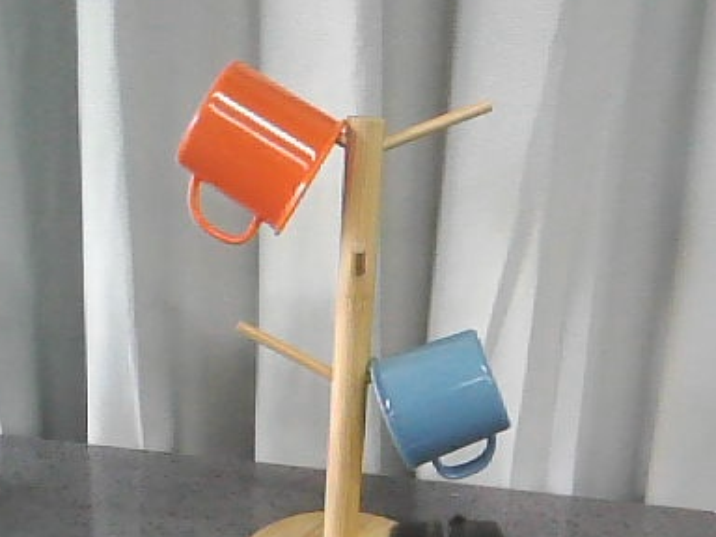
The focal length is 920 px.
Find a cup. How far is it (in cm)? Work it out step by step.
Position in the image: (437, 392)
Opposite edges: (388, 429), (498, 389)
Size in the image = sqrt((498 - 388)^2 + (429 - 389)^2) = 117 px
Real size: about 6.8 cm
Depth = focal length * real size / size in the image = 920 * 6.8 / 117 = 53.5 cm
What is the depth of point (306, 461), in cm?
73.7
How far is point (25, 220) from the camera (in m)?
0.71
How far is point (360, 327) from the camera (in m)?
0.54
